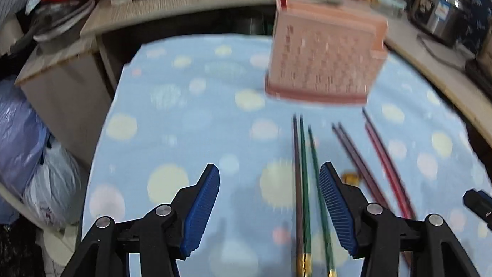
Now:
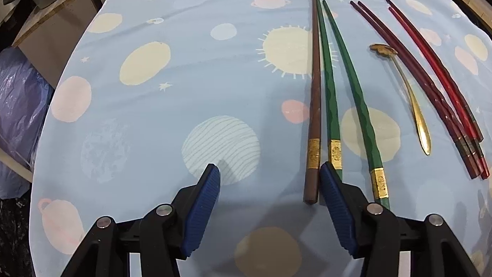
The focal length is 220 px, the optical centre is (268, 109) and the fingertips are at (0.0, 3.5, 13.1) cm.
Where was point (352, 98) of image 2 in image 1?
[321, 223]
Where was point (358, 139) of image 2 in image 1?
[321, 253]
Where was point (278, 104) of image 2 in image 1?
[270, 231]
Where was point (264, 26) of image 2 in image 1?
[260, 159]
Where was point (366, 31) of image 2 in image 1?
[340, 157]
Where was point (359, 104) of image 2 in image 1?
[324, 228]
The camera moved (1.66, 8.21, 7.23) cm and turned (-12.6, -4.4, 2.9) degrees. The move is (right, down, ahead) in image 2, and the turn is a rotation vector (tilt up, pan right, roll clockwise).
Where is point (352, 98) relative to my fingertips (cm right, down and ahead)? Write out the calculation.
In image 1: (321, 223)
Lens distortion: too large to triangulate
Estimated depth ≈ 15.8 cm
Right of the camera ≈ 6.4 cm
Down from the camera ≈ -0.8 cm
Offset = (right, down, depth) − fingertips = (6.4, -0.8, 15.8) − (0.0, 3.5, 13.1) = (6.4, -4.3, 2.7) cm
Between the fingers? no
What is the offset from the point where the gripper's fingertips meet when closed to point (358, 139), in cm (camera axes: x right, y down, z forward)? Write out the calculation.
In image 1: (321, 253)
Lens distortion: too large to triangulate
Estimated depth ≈ 13.9 cm
Right of the camera ≈ 6.1 cm
Down from the camera ≈ 2.1 cm
Offset = (right, down, depth) − fingertips = (6.1, 2.1, 13.9) − (0.0, 3.5, 13.1) = (6.1, -1.4, 0.8) cm
Between the fingers? no
